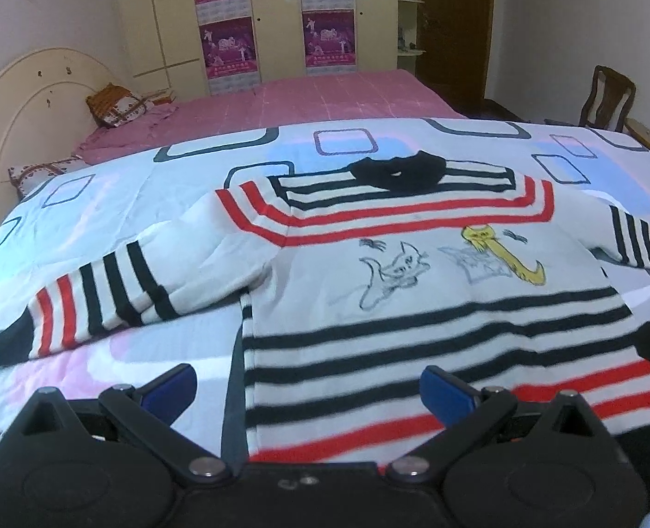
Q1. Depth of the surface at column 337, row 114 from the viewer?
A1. roughly 132.3 centimetres

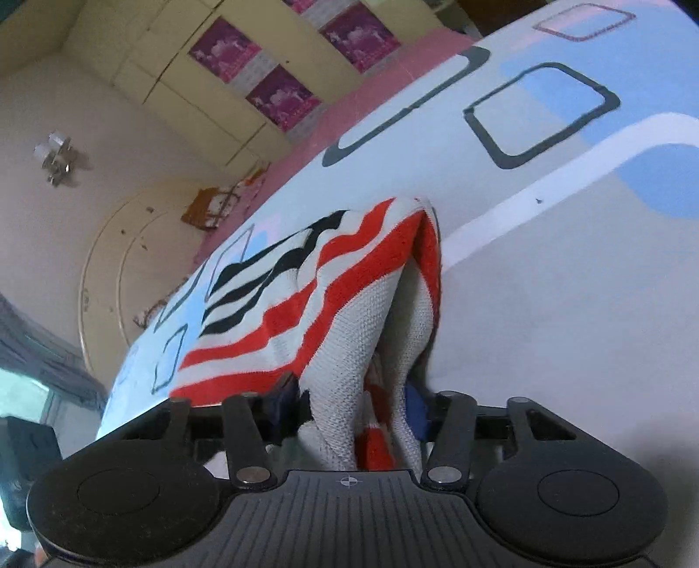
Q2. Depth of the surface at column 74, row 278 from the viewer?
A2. roughly 118.0 centimetres

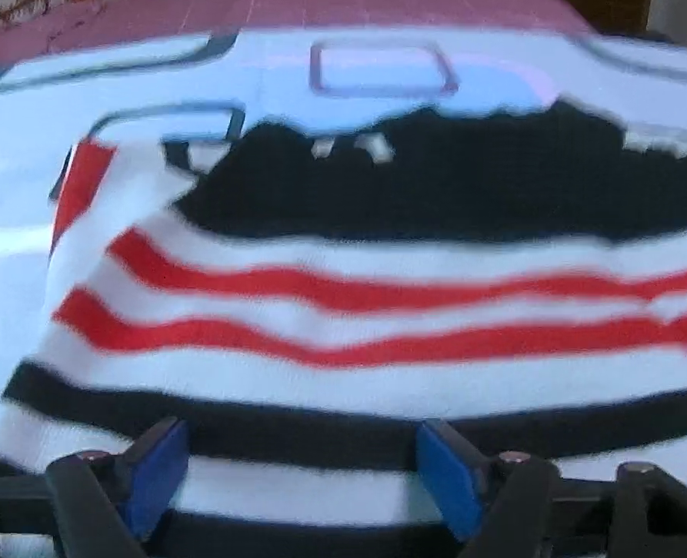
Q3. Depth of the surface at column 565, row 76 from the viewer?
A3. roughly 40.8 centimetres

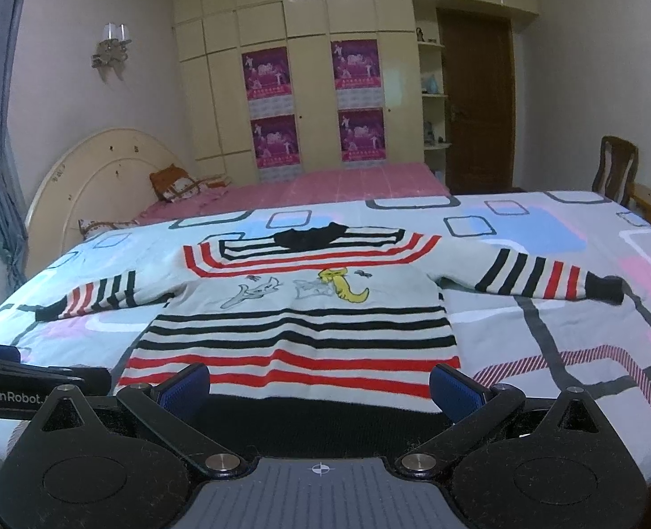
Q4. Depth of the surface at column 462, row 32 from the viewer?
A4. roughly 250.8 centimetres

